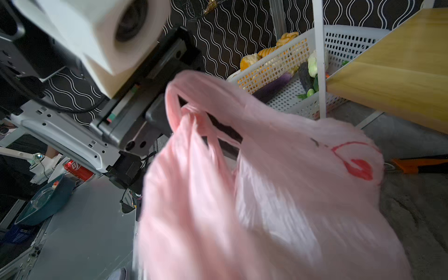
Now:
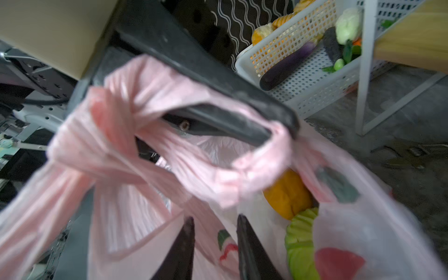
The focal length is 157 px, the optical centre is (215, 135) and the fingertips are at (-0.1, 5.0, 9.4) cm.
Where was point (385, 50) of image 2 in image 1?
[335, 87]
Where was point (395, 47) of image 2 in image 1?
[341, 85]
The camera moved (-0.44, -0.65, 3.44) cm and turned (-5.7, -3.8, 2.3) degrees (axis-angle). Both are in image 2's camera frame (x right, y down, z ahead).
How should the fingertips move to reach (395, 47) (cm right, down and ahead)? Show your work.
Match in image 1: (341, 85)
Lens distortion: small
Corrected for the turn = (341, 85) rotated by (5.7, 3.8, -2.3) degrees = (362, 58)
Disparity in x = 362 - 395 = -33 px
Pixels from centre = 362 - 215 = 147 px
Depth = (focal length × move right - pixels from centre × move ahead) / disparity = (157 × (-0.44) - 147 × 3.44) / (-33) = (-69.08 - 505.68) / (-33) = -574.76 / (-33) = 17.4 cm
Right of the camera ≈ 20.1 cm
Down from the camera ≈ -9.2 cm
From the fingertips = (right, down, depth) - fingertips = (20.1, -9.2, 17.4) - (-0.1, 5.0, 9.4) = (20.2, -14.2, 8.0) cm
Between the fingers? no
